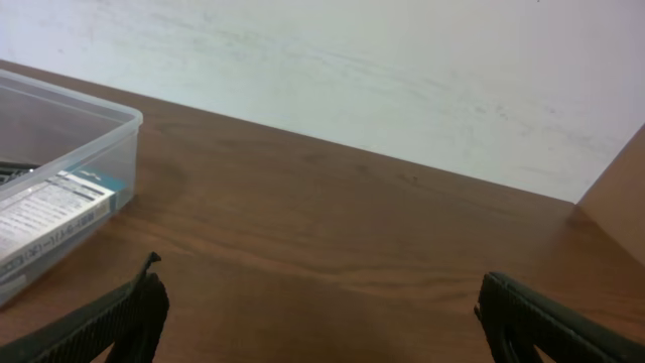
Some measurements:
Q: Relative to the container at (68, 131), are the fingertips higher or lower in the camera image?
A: Lower
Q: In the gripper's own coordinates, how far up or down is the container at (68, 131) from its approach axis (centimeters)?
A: Down by 2.3 cm
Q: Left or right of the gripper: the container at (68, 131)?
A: Left
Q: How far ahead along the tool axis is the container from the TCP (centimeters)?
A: Approximately 25.3 cm
